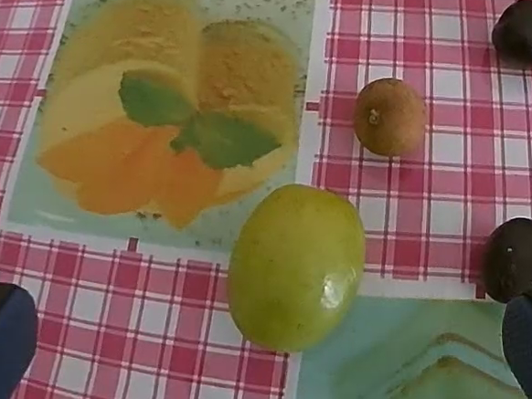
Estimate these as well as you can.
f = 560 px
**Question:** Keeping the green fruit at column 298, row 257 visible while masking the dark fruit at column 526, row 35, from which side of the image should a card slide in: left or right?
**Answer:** right

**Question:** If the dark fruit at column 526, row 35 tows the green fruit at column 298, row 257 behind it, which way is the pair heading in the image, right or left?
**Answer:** right

